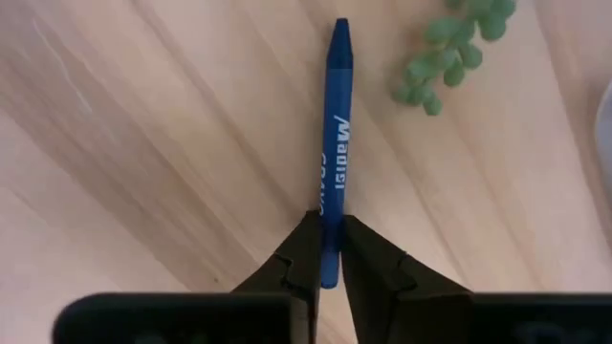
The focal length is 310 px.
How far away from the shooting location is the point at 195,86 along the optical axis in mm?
81

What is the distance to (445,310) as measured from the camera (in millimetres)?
44

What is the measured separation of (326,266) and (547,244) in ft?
0.270

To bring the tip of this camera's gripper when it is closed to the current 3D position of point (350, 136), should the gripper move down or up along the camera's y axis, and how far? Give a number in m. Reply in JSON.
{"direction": "up", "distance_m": 0.029}

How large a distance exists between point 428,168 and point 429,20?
1.65 inches

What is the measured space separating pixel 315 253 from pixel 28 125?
0.083 meters

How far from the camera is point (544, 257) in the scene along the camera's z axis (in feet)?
0.374

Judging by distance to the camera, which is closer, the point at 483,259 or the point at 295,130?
the point at 295,130

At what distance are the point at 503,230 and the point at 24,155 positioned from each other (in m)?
0.151

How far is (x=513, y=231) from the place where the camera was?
10.8 centimetres

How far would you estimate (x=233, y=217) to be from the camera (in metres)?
0.097

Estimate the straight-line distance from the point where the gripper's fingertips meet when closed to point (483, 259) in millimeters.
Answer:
56

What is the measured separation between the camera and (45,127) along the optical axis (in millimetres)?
82

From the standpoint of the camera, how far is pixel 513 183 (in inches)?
3.96

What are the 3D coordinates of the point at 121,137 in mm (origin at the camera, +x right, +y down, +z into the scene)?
(-50, -10, 85)

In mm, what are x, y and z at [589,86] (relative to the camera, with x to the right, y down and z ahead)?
(84, -26, 90)

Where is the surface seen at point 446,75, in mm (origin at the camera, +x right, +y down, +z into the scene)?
(39, -27, 85)

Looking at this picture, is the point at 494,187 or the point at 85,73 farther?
the point at 494,187

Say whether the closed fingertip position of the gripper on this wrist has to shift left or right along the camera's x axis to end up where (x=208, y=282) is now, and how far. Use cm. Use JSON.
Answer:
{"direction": "left", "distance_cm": 4.3}

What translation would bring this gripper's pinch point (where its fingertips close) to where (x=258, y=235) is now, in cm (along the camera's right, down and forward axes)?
(-2.5, 0.2, -0.9)

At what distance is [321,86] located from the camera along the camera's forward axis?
0.084m

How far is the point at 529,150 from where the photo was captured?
96 mm

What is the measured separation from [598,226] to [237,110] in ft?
0.432

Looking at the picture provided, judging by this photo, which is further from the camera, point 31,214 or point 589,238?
point 589,238

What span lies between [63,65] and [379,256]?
0.299 feet
